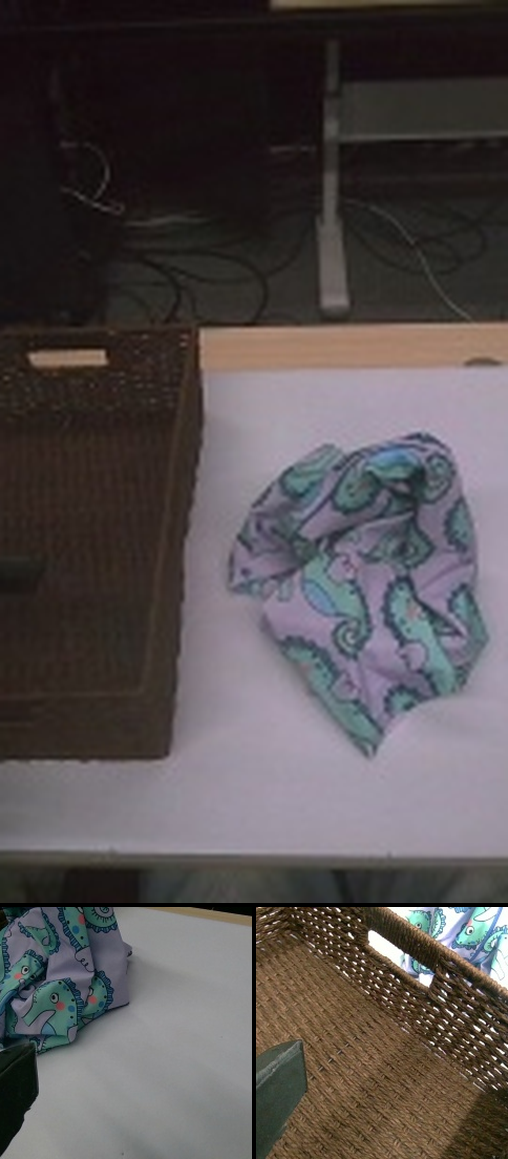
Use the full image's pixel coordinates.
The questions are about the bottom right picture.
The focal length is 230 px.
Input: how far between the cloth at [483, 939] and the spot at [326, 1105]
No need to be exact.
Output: It comes to 238 millimeters.
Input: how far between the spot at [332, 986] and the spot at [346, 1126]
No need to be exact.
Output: It comes to 164 millimeters.
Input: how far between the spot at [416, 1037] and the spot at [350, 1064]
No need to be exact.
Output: It comes to 80 millimeters.
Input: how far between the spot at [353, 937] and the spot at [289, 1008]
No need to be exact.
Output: It comes to 105 millimeters.
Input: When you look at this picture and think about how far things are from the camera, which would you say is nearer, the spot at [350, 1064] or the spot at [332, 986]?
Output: The closer one is the spot at [350, 1064].
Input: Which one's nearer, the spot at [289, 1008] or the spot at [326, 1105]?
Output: The nearer one is the spot at [326, 1105].
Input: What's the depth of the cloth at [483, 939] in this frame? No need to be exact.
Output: It's about 242 millimeters away.
